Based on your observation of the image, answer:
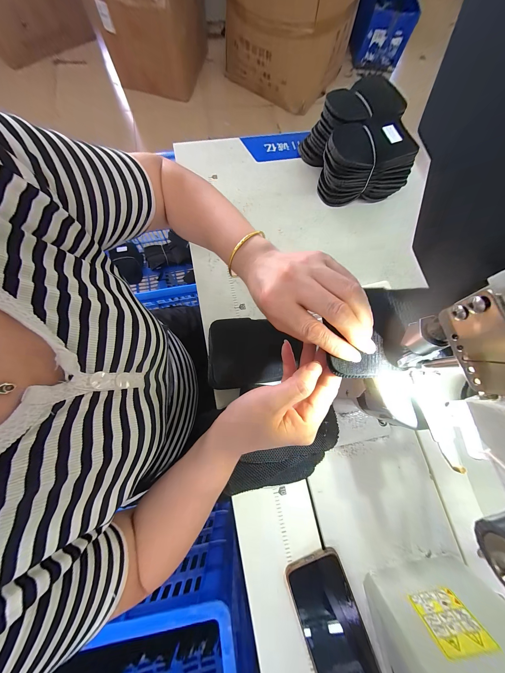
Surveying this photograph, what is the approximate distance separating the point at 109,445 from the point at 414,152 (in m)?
0.60

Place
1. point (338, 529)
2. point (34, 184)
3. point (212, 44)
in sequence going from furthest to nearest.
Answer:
point (212, 44) > point (338, 529) > point (34, 184)

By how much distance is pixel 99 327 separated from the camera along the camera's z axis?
19.6cm

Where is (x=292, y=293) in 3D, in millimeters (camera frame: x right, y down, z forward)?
(31, -34, 165)

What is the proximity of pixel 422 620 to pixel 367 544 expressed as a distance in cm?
7.7

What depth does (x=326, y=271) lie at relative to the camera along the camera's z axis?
16.5 cm

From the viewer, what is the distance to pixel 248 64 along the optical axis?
1402 mm

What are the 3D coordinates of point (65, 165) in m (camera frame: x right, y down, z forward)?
(-0.160, -0.146, 0.181)

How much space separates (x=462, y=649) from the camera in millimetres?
195

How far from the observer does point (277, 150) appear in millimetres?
483

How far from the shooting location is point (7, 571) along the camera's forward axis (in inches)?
5.04

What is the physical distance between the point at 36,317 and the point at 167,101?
2.22 meters

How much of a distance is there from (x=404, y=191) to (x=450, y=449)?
1.635 feet

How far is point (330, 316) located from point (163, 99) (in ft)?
7.51

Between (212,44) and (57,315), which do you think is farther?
(212,44)

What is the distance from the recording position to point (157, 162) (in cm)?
27.3

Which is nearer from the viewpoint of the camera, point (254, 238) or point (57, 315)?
point (57, 315)

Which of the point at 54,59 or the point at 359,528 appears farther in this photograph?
the point at 54,59

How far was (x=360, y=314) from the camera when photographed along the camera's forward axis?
0.523 ft

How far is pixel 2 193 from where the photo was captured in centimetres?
14.8

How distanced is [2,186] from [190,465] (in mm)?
269

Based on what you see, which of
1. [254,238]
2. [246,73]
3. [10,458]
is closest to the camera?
[10,458]

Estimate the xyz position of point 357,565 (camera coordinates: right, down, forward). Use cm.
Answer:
(14.4, 31.4, 29.1)
